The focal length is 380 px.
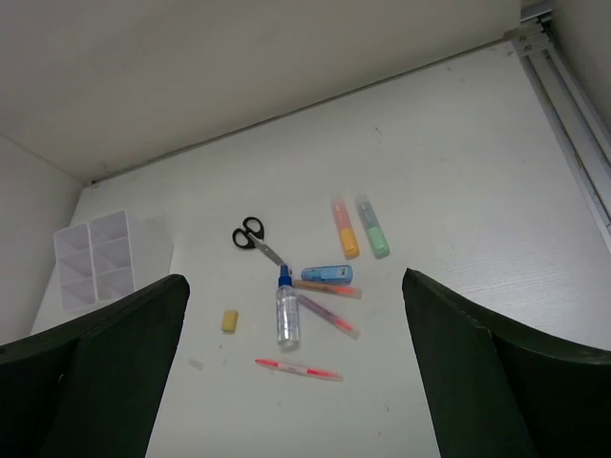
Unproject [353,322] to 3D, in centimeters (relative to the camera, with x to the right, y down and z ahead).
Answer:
(6.8, 13.3, 55.1)

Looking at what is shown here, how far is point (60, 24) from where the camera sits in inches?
26.52

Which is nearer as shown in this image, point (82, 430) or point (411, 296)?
point (82, 430)

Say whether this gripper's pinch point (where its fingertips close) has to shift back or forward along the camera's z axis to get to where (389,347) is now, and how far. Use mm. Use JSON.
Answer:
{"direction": "forward", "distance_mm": 365}

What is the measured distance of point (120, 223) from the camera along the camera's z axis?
2.335 ft

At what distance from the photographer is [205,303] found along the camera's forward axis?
0.68 m

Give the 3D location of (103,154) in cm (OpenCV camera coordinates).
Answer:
(-53.4, -20.3, 98.0)

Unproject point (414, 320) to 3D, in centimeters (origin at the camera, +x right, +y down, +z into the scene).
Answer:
(3.8, 3.1, 13.3)

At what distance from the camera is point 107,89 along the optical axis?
800 millimetres

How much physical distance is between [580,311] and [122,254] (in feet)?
2.43

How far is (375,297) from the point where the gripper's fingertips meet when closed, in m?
0.43

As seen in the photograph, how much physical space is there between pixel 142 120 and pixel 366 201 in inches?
22.98

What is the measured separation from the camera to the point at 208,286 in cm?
69.7

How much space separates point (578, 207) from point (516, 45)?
0.35m

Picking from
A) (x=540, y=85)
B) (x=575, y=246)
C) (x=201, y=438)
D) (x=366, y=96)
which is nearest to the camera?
(x=575, y=246)

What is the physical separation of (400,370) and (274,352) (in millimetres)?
193

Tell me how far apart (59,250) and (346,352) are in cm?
60.5

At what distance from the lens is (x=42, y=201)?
0.97 metres

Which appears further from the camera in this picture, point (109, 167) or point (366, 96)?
point (109, 167)

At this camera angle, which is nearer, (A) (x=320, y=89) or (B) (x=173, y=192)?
(A) (x=320, y=89)

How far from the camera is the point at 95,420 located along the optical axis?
8.6 centimetres

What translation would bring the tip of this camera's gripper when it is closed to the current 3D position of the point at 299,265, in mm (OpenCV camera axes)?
(-8, 38, 488)

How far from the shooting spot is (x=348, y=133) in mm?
736

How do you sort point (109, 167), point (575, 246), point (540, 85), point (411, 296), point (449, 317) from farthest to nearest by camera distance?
point (109, 167), point (540, 85), point (575, 246), point (411, 296), point (449, 317)

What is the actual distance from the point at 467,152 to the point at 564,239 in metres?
0.20

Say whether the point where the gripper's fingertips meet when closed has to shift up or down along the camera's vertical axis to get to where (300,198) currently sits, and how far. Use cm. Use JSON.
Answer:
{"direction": "up", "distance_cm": 8.0}

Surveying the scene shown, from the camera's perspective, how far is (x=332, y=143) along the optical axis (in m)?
0.74
